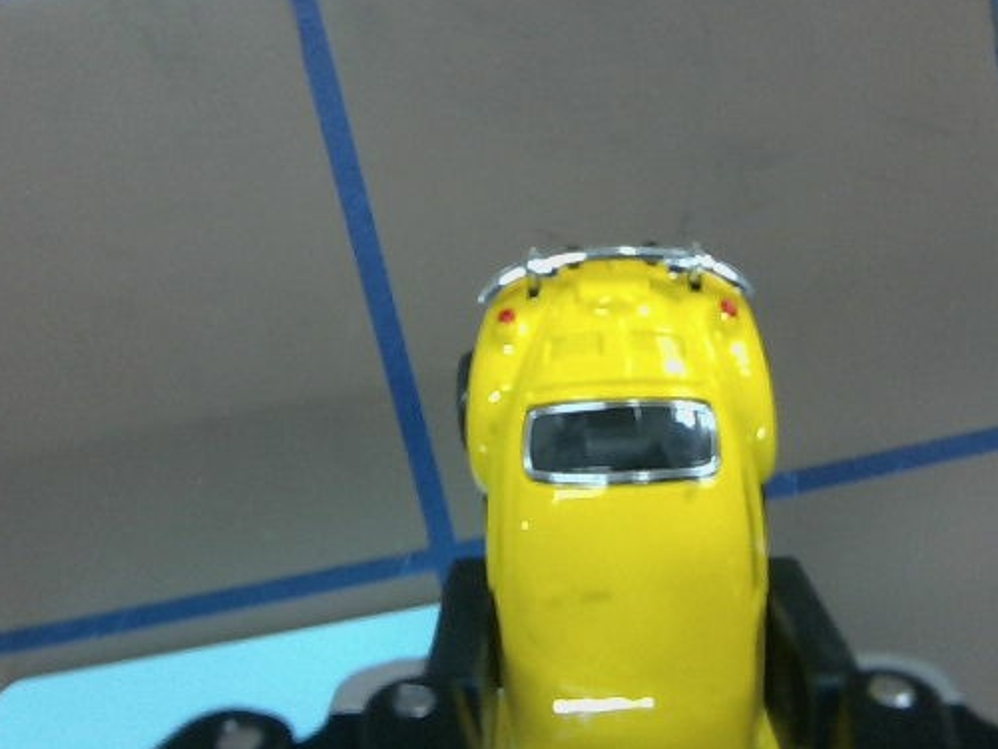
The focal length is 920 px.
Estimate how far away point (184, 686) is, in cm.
33.1
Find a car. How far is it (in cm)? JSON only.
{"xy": [616, 391], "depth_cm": 12.7}
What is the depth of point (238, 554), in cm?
35.3
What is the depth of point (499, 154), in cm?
32.7
